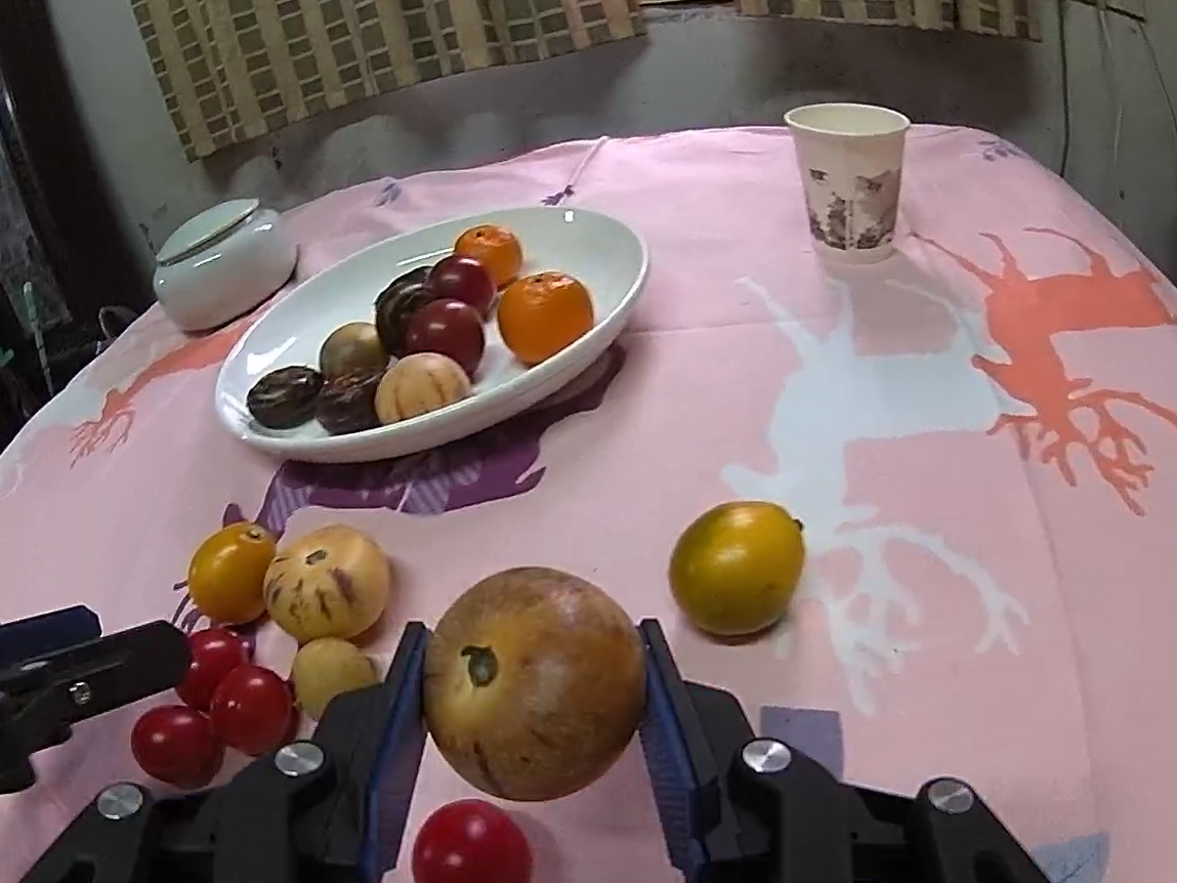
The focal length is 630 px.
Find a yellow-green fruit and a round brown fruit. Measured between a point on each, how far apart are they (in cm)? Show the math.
Yellow-green fruit: at (737, 571), depth ≈ 16.6 cm
Round brown fruit: at (544, 722), depth ≈ 9.6 cm
Difference across the image ≈ 5.5 cm
Depth difference = 16.6 - 9.6 = 7.0 cm
Total distance = √(difference across the image² + depth difference²) = √(5.5² + 7.0²) = 8.9 cm
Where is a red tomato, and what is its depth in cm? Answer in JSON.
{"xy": [471, 856], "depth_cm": 13.0}
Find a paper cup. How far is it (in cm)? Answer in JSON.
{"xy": [847, 183], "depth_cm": 28.1}
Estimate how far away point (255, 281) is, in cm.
48.7
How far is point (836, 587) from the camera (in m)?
0.182
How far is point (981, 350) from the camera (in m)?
0.231
